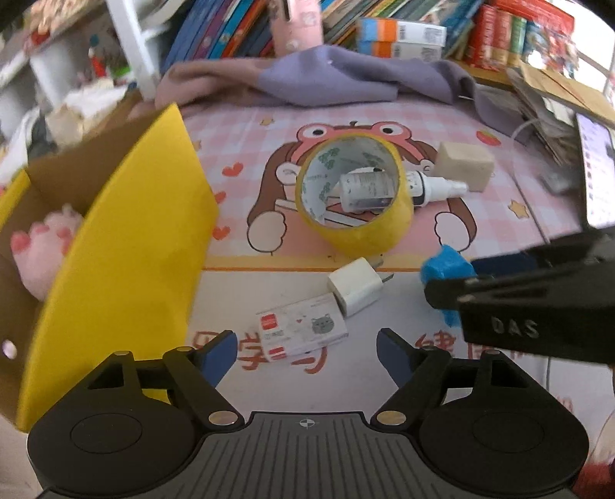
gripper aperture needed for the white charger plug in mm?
31mm

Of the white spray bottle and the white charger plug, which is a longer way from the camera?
the white spray bottle

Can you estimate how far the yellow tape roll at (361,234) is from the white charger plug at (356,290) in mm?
35mm

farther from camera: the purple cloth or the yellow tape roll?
the purple cloth

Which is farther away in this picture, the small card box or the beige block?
the beige block

